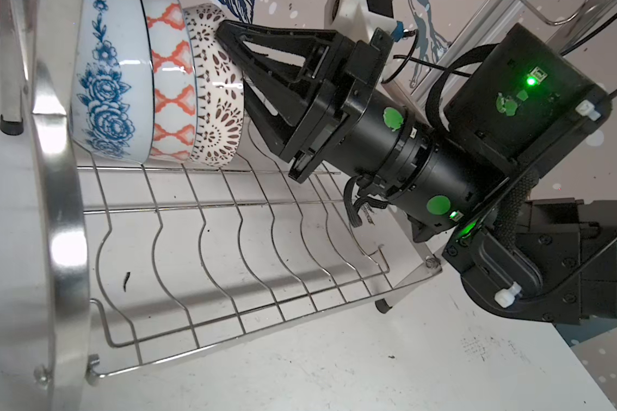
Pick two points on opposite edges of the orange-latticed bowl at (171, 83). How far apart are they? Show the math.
True span ≈ 2.5 cm
Edges: (152, 72), (194, 70)
Span in pixels = sqrt((194 - 152)^2 + (72 - 70)^2) = 42 px
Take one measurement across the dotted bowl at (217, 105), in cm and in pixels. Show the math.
True span ≈ 3.1 cm
Edges: (196, 85), (242, 83)
Span in pixels = sqrt((242 - 196)^2 + (85 - 83)^2) = 46 px
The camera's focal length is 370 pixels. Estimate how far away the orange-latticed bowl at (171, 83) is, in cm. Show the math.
Distance from the camera = focal length * true span / span in pixels = 370 * 2.5 / 42 = 22.0 cm
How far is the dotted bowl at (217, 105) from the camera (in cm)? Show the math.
Distance from the camera = focal length * true span / span in pixels = 370 * 3.1 / 46 = 24.9 cm
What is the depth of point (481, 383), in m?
0.408
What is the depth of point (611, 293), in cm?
20.7
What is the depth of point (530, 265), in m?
0.217
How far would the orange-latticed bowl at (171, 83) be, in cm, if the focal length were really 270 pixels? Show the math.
Distance from the camera = focal length * true span / span in pixels = 270 * 2.5 / 42 = 16.1 cm
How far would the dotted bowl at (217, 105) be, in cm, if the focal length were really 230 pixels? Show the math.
Distance from the camera = focal length * true span / span in pixels = 230 * 3.1 / 46 = 15.5 cm
